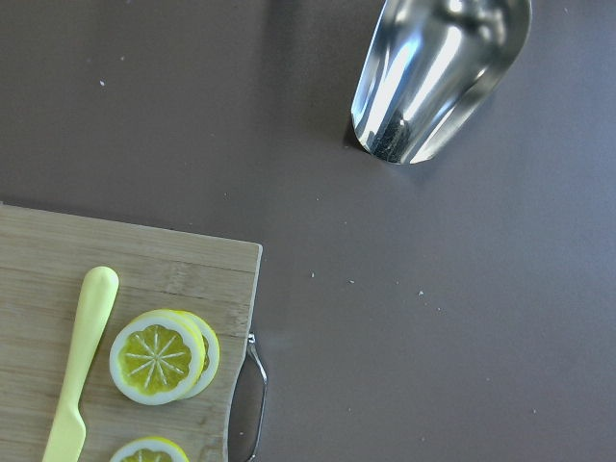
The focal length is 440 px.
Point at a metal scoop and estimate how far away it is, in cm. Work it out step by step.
Location: (439, 53)
Edges: (369, 51), (491, 91)
Size in pixels = sqrt((491 - 369)^2 + (91 - 51)^2) = 128 px
Physical size ≈ 9.3 cm
Distance from the camera = focal length * physical size / size in pixels = 440 * 9.3 / 128 = 32.0 cm
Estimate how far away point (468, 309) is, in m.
0.33
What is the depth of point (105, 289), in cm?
29.1
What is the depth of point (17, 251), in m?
0.30
